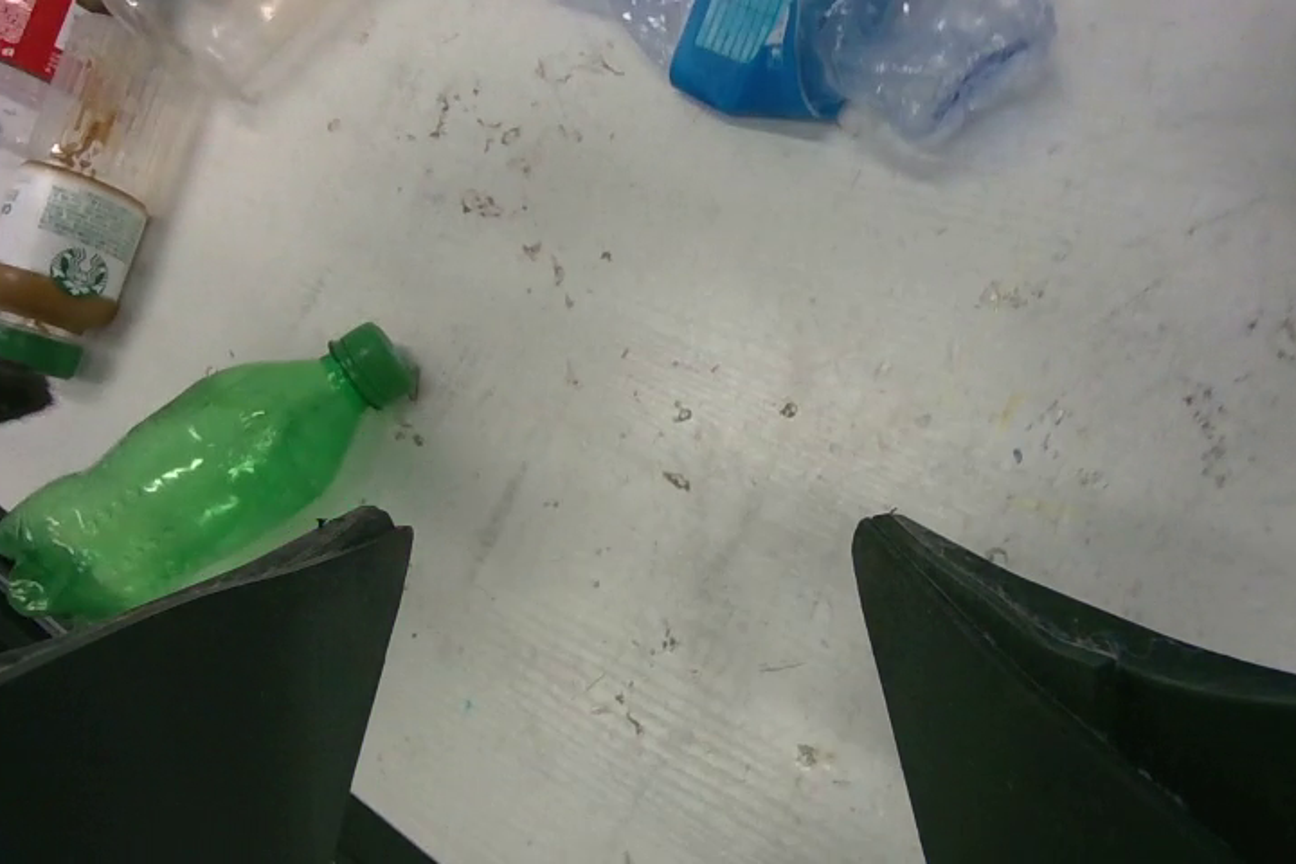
nearer the camera, the green bottle near (117, 535) or the red label near (27, 44): The green bottle
length of the green bottle near (117, 535): 162mm
required jaw opening for the green bottle near (117, 535): 59mm
